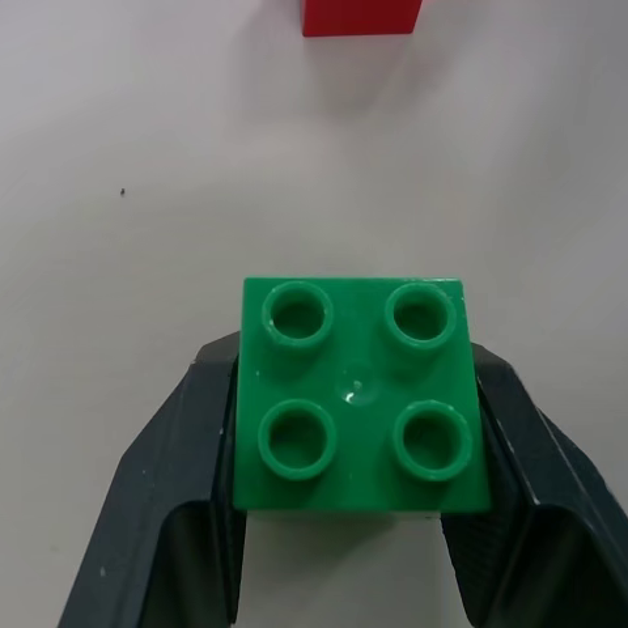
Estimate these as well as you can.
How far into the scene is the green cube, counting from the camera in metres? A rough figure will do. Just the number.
0.07
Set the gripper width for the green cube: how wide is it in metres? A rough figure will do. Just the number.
0.03
